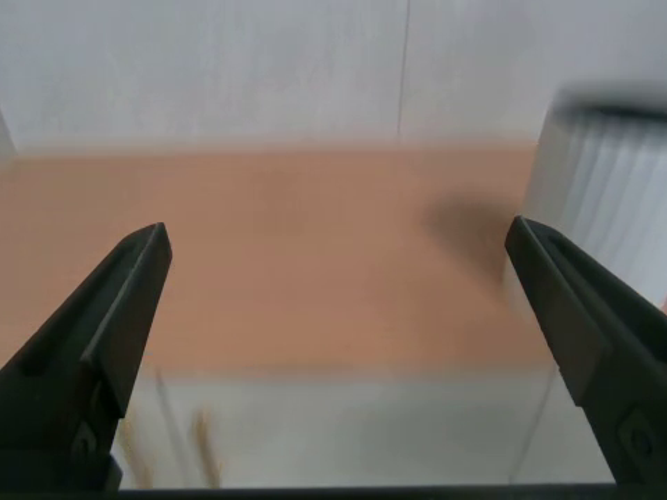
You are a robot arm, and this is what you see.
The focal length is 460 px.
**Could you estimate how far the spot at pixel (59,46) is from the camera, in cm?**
79.2 centimeters

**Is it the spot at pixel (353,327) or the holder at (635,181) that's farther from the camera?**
The spot at pixel (353,327)

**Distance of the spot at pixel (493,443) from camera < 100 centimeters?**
Yes

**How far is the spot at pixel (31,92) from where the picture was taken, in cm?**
82.9 centimeters

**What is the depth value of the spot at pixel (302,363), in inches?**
16.8 inches

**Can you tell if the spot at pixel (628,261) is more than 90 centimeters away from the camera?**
No

